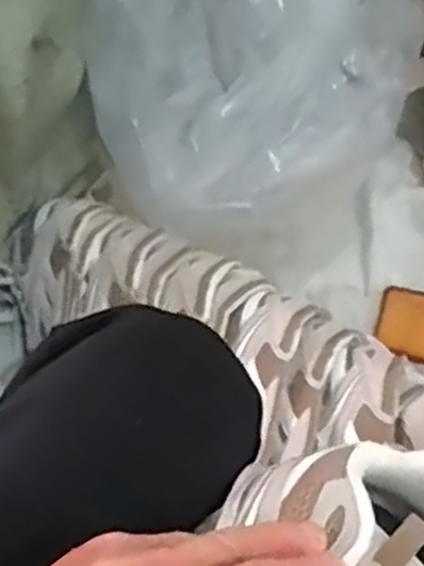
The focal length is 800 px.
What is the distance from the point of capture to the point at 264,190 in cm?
71.5

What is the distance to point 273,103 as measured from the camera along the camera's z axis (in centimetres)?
66.6

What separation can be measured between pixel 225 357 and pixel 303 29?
1.314ft

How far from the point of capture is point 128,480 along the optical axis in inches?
14.46

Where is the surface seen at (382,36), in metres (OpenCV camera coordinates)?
(0.166, -0.237, 0.786)

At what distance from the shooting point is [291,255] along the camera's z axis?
0.849 metres

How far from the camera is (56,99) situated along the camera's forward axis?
73.5 centimetres

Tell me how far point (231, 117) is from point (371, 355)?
8.81 inches

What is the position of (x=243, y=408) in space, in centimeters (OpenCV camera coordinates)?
(1.5, 6.1, 38.4)

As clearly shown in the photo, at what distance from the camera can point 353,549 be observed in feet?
0.945

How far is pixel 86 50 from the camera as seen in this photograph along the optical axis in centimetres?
75.5

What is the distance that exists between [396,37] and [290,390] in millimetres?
393

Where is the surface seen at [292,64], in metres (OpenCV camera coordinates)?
(0.066, -0.175, 0.660)

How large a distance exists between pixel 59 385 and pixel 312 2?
0.471m

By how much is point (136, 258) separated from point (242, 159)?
12.5 centimetres

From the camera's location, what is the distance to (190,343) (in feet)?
1.263

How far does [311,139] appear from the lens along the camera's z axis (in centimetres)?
70.0
